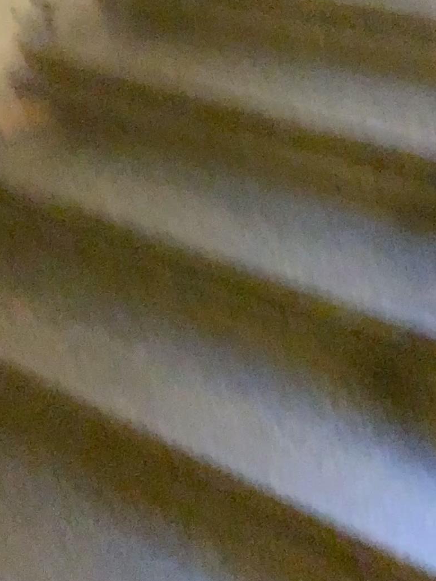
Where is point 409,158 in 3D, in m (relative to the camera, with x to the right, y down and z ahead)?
(0.37, -0.25, 1.70)

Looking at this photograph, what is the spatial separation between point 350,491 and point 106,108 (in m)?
1.17

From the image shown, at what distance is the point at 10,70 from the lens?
2.45 meters

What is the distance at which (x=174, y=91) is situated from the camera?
200 centimetres

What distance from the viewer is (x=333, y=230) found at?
168cm

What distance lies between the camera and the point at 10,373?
1737mm

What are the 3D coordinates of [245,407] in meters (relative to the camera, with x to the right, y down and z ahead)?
(0.05, 0.20, 1.53)

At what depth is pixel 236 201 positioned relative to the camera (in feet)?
5.87

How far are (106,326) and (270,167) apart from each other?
0.48m

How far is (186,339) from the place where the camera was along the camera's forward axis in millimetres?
1698

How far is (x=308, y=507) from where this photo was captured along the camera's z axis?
4.55ft

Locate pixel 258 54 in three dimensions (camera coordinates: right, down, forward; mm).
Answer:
(91, -541, 2027)

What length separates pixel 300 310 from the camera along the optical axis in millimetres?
1668

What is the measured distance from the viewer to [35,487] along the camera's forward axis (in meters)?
1.64
